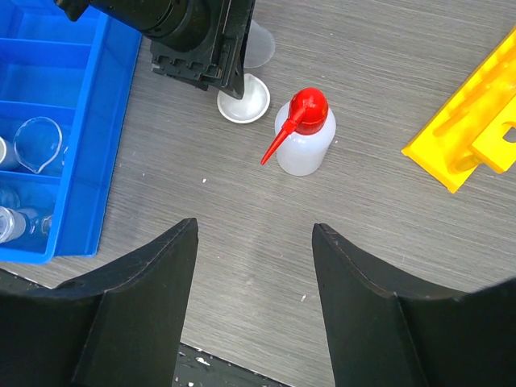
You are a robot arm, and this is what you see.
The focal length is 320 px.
With pixel x increasing to the right, is the image centre's x minus the white cup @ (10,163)'s x-coordinate positive or negative?
A) positive B) negative
Answer:
A
Would an arrow drawn from the gripper pointing toward the white cup aim to the left or right?
A) right B) left
Answer:
B
Taking x to grow rightward, would the offset dx = x_centre - x_object for the blue tray @ (67,72) be negative or positive?
A) negative B) positive
Answer:
B
If a marble started at the blue tray @ (67,72) and rolled straight toward the left edge of the photo, would it cross the photo's centre line?
A) yes B) no
Answer:
B
